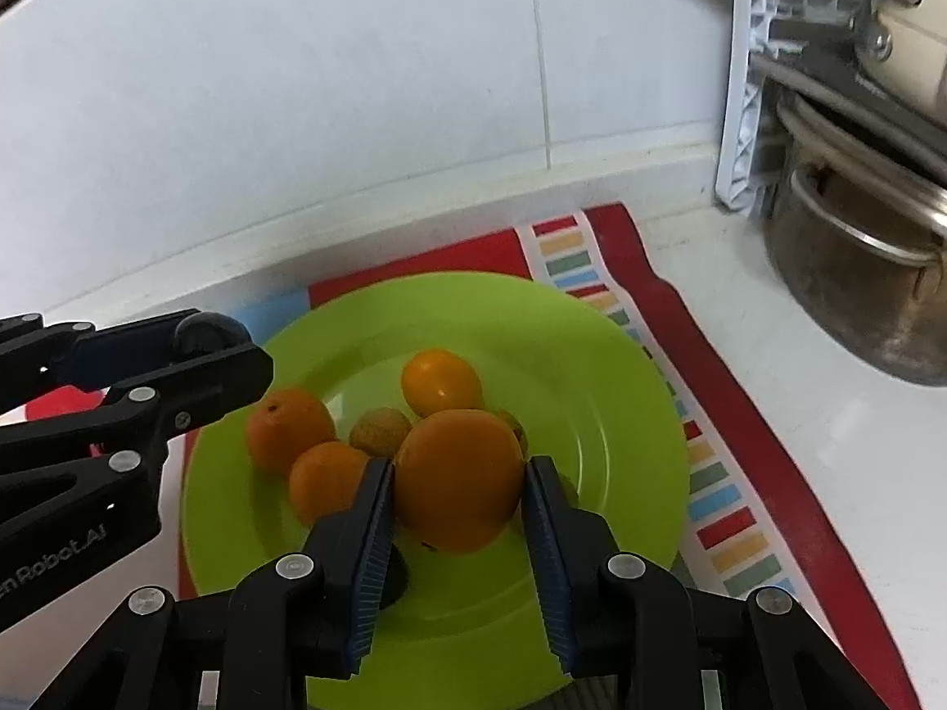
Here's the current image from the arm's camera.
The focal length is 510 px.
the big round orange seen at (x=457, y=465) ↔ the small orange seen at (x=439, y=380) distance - 10.3 cm.
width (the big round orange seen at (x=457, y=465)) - 3.0 cm.
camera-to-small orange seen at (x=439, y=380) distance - 21.1 cm.
